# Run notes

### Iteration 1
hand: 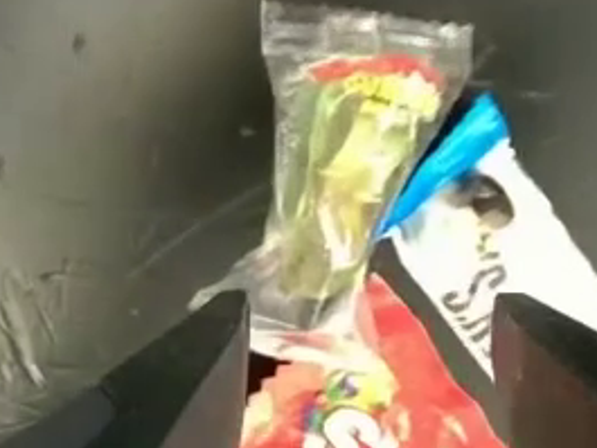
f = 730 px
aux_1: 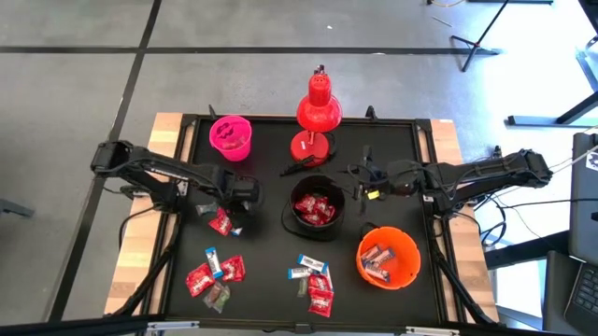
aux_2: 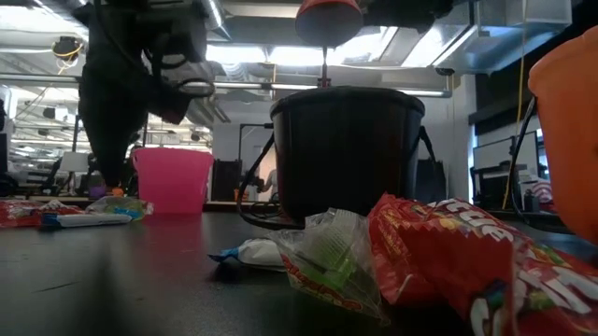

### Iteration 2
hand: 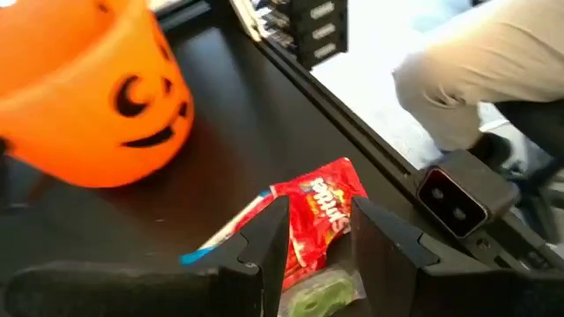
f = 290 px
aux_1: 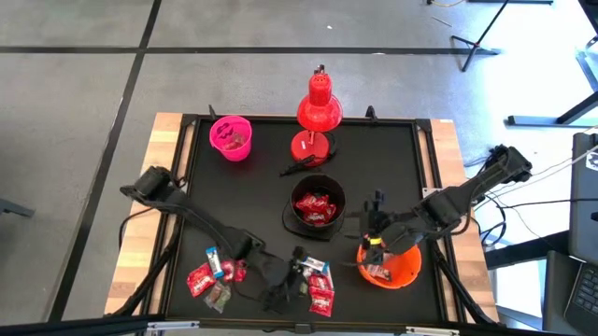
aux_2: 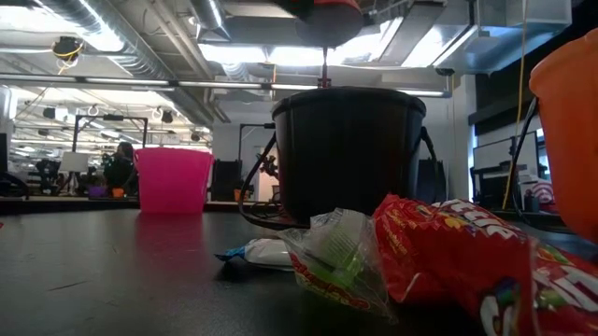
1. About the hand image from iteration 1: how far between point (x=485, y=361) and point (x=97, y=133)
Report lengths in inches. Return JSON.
{"answer_in": 3.4}
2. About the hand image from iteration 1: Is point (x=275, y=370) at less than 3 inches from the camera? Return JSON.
{"answer": false}
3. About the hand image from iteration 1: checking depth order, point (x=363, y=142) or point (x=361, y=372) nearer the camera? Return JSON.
{"answer": "point (x=363, y=142)"}
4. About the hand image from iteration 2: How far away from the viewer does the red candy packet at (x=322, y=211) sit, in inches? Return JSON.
{"answer_in": 8.5}
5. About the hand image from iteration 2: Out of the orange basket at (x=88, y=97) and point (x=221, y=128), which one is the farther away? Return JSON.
{"answer": "point (x=221, y=128)"}
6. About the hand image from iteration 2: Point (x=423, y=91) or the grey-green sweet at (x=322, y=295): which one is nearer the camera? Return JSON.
{"answer": "grey-green sweet at (x=322, y=295)"}
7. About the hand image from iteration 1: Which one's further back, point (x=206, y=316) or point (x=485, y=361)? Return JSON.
{"answer": "point (x=485, y=361)"}
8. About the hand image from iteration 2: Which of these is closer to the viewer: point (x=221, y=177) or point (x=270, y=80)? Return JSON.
{"answer": "point (x=221, y=177)"}
